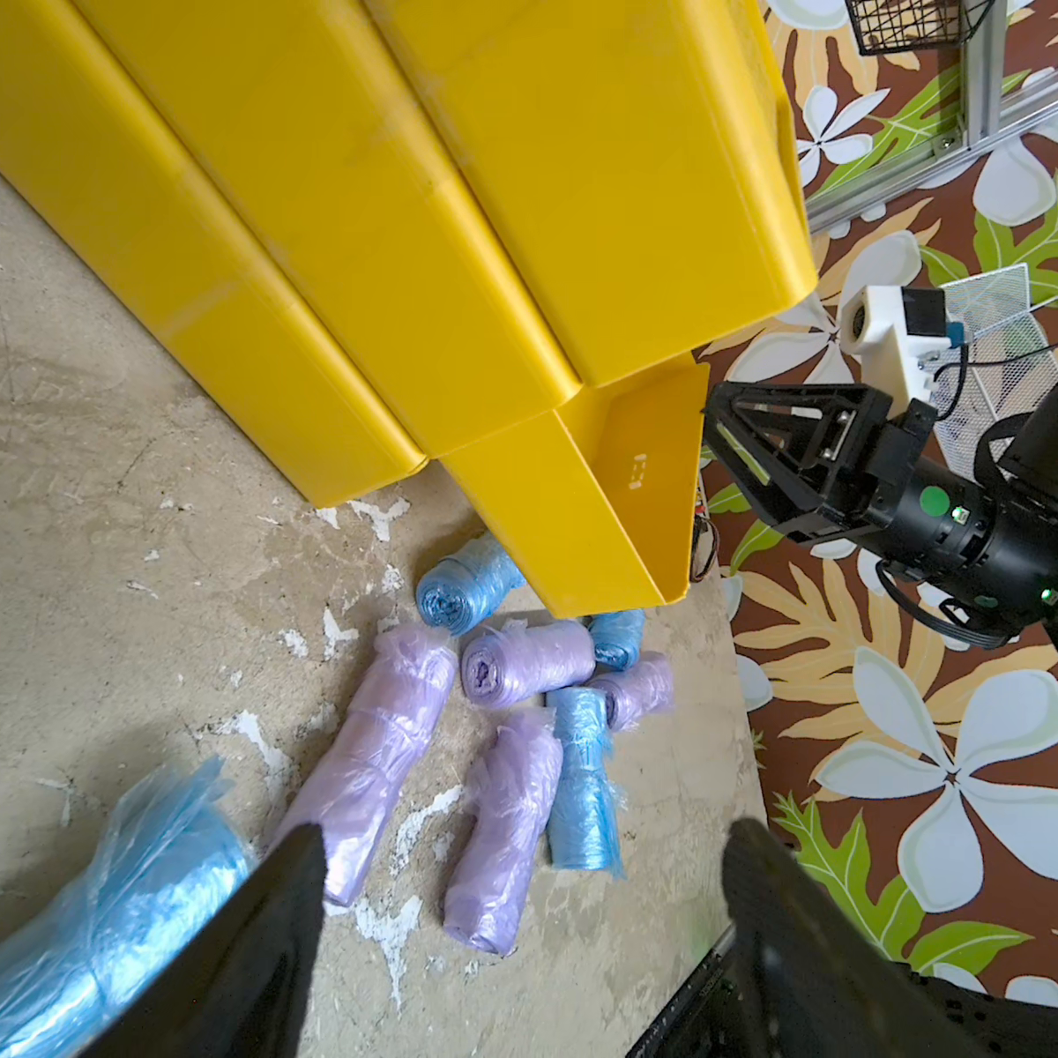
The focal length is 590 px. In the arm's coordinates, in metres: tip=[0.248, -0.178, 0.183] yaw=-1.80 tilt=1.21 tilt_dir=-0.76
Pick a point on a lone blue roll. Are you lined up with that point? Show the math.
Lone blue roll: pixel (62, 945)
Going straight down, the gripper lands at: (139, 849)
Offset right in the picture: about -0.012 m
Offset up in the picture: about -0.021 m
Picture right, in the arm's axes = (cos(yaw), sin(yaw)) = (cos(-1.80), sin(-1.80)) = (-0.227, -0.974)
Picture up, in the arm's axes = (-sin(yaw), cos(yaw)) = (0.974, -0.227)
Move = offset right * picture right + offset up * picture up = -0.012 * (-0.227, -0.974) + (-0.021) * (0.974, -0.227) = (-0.018, 0.016) m
Goal = tip + move = (0.248, -0.178) + (-0.018, 0.016) = (0.230, -0.162) m
Length of the move = sqrt((-0.018)^2 + 0.016^2) = 0.024 m
Lined up (within 0.02 m)? 0.024 >= 0.02, so no
